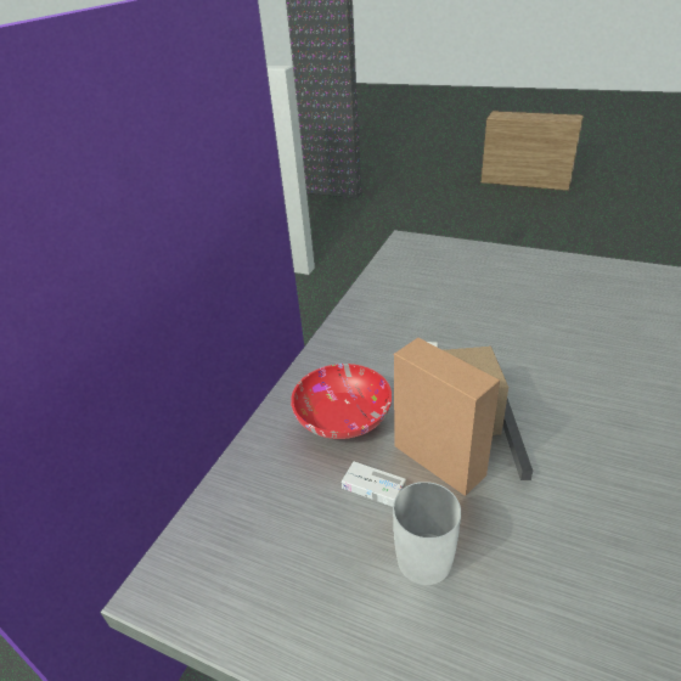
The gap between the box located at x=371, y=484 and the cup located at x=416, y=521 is 3.4cm.
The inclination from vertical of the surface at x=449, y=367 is 90°.
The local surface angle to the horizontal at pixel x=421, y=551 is 89°.
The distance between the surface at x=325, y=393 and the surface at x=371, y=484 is 15.0cm.
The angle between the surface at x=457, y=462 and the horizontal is 90°.
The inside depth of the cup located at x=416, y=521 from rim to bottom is 6.8cm.
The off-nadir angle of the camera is 53°.
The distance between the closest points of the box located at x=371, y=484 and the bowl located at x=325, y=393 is 2.6cm.
